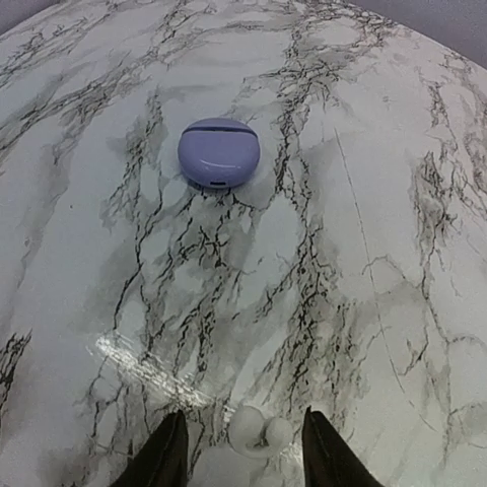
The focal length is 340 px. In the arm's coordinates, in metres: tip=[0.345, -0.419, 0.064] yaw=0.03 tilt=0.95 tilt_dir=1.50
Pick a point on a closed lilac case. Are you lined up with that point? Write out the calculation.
Closed lilac case: at (218, 152)
Spot straight below the gripper: (230, 428)
Offset right in the picture ≈ -0.009 m
Offset up in the picture ≈ 0.140 m
Picture right, in the arm's axes = (cos(yaw), sin(yaw)) = (cos(0.03), sin(0.03)) = (1.000, 0.030)
Picture up, in the arm's axes = (-sin(yaw), cos(yaw)) = (-0.030, 1.000)
Move = offset right × picture right + offset up × picture up = -0.009 × (1.000, 0.030) + 0.140 × (-0.030, 1.000) = (-0.013, 0.140) m
New position = tip + move = (0.345, -0.419) + (-0.013, 0.140) = (0.332, -0.279) m
Distance to move = √((-0.013)² + 0.140²) = 0.141 m
Lined up (within 0.02 m)? 0.141 ≥ 0.02, so no
